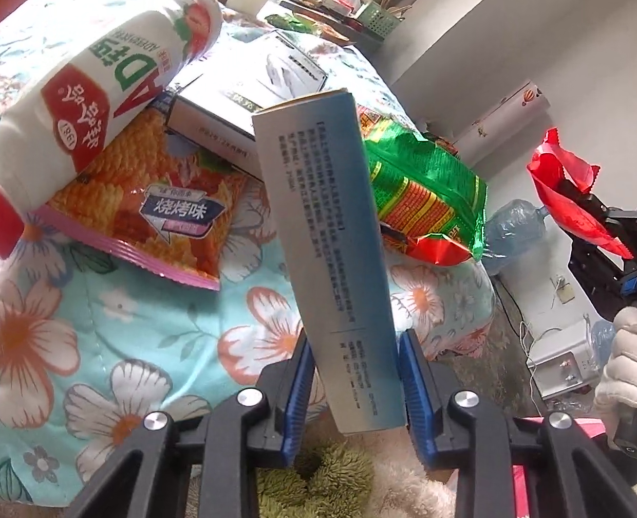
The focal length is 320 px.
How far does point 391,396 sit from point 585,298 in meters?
1.82

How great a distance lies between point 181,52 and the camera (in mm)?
148

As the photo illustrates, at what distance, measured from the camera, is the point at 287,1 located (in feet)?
2.67

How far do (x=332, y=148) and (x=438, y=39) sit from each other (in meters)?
1.47

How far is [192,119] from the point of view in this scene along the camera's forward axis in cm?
17.2

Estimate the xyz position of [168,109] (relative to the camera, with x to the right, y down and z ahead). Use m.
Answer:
(-0.105, -0.101, 0.182)

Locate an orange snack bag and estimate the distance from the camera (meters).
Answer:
[158, 206], 0.157 meters

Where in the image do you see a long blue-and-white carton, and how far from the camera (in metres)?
[325, 247], 0.093 metres

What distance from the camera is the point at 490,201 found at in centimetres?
159.5

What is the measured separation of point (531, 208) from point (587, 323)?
2.370 feet

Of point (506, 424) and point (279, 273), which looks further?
point (279, 273)

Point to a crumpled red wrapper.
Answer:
(574, 214)

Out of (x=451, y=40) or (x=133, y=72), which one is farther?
(x=451, y=40)

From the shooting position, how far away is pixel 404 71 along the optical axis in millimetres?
1242

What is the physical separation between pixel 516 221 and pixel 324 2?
132.2 centimetres

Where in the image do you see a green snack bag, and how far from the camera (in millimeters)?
(420, 185), 277 millimeters

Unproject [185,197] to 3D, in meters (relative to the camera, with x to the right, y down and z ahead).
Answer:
(-0.077, -0.035, 0.169)

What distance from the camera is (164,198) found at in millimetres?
161

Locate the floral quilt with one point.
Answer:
(45, 329)

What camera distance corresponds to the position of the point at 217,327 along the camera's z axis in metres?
0.15

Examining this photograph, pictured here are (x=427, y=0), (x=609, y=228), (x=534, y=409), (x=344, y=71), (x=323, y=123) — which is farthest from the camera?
(x=534, y=409)

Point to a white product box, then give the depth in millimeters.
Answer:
(250, 87), 199 millimeters

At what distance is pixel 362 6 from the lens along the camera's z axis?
1022mm
